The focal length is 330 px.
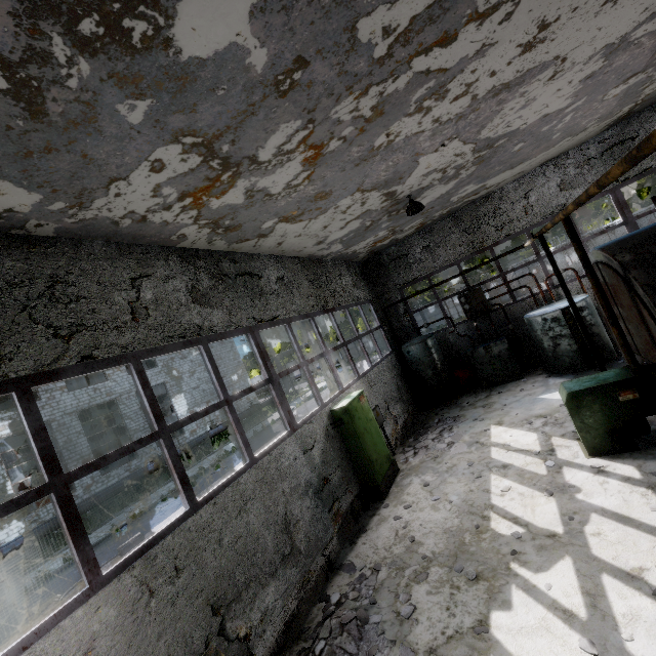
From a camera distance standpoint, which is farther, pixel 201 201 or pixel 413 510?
pixel 413 510

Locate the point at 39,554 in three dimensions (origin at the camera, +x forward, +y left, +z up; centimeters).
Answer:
(1656, 1457, -1141)

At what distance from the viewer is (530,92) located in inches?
244

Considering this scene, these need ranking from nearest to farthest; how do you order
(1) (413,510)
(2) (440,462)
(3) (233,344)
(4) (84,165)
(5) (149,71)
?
1. (5) (149,71)
2. (4) (84,165)
3. (1) (413,510)
4. (2) (440,462)
5. (3) (233,344)

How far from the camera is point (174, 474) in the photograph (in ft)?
15.4

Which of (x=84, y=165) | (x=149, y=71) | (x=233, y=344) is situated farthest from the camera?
(x=233, y=344)

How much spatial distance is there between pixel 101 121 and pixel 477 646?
712cm

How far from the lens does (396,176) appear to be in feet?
24.2

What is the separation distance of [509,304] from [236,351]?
107 ft

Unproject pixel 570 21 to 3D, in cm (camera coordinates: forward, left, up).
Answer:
(464, -343, 435)

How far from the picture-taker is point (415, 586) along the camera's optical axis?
5188 millimetres

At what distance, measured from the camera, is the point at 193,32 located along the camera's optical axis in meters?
2.74

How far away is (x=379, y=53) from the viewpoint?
3785 mm

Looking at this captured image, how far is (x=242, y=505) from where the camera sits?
5316mm

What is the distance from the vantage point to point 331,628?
4770 millimetres

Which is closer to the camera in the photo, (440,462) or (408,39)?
(408,39)

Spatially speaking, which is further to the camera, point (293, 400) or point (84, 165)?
point (293, 400)

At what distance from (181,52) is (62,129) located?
135 centimetres

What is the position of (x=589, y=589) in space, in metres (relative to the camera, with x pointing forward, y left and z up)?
(4.06, -3.24, -3.24)

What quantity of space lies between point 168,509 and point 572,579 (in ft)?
52.9

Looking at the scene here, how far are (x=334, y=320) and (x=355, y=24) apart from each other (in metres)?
7.92

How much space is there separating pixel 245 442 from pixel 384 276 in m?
10.8

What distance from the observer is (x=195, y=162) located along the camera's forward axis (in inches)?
167
